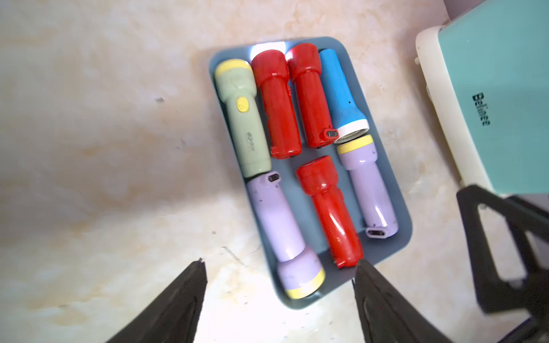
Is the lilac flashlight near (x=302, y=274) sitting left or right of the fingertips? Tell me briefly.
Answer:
The lilac flashlight near (x=302, y=274)? right.
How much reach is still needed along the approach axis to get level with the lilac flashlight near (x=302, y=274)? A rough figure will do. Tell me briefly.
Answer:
Close to 6 cm.
